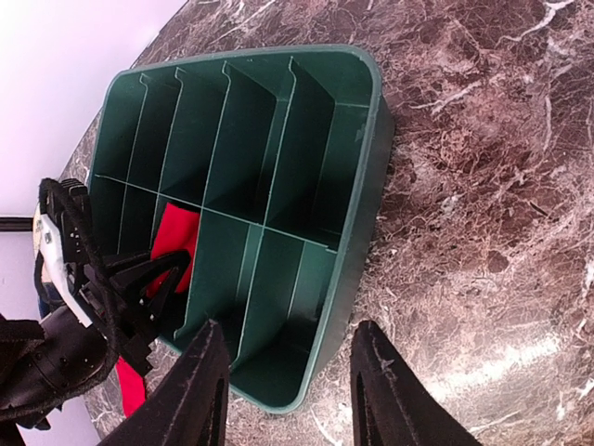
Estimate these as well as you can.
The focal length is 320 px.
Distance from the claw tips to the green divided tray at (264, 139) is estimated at 223 millimeters.
